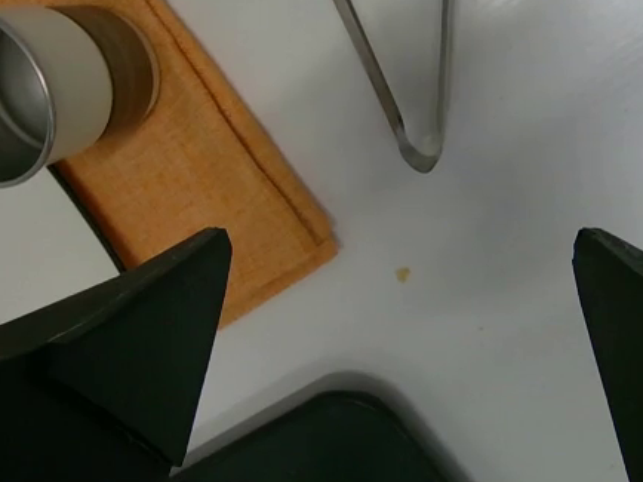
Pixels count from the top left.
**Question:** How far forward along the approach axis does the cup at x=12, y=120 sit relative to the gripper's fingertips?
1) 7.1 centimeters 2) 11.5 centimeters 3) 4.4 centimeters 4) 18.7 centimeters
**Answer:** 2

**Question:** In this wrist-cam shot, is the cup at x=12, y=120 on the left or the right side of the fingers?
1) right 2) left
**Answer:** 2

